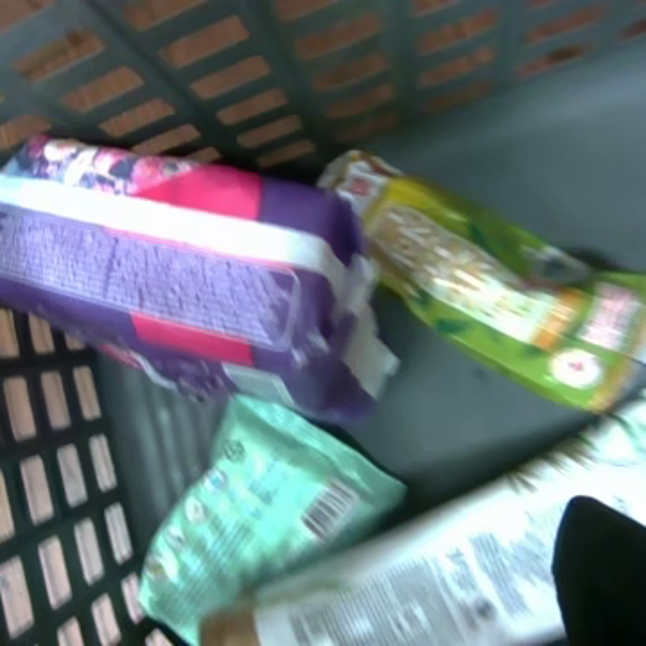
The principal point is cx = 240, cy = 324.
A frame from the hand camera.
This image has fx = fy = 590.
Question: In metres, what is the displacement from the camera's optical center to the barcode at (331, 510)? Use the axes x right, y down, z forward.
Answer: (0.040, 0.080, 0.252)

Question: Assuming camera axes x right, y down, z forward, what's the position vector of the teal packet with respect to the gripper fingertips, in metres?
Answer: (0.024, 0.042, 0.162)

